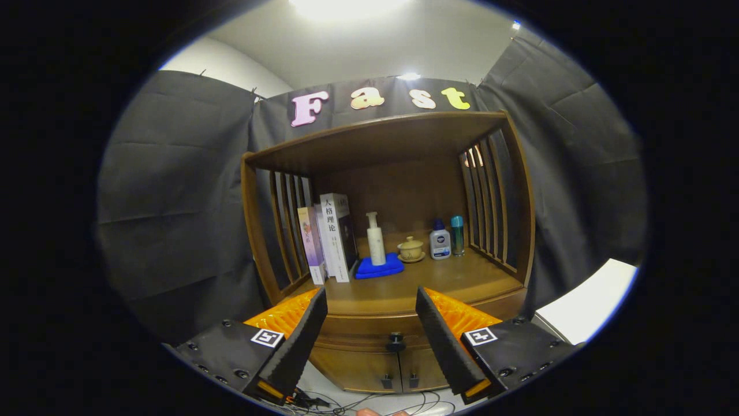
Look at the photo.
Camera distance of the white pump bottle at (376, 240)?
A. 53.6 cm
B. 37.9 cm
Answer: A. 53.6 cm
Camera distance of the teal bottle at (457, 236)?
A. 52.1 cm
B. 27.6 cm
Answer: A. 52.1 cm
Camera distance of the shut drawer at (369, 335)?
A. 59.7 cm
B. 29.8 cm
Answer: B. 29.8 cm
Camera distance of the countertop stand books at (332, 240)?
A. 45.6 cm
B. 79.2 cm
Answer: A. 45.6 cm
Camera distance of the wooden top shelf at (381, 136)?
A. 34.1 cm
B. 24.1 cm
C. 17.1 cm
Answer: A. 34.1 cm
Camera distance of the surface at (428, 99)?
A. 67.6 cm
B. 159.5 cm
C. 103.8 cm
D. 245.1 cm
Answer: C. 103.8 cm
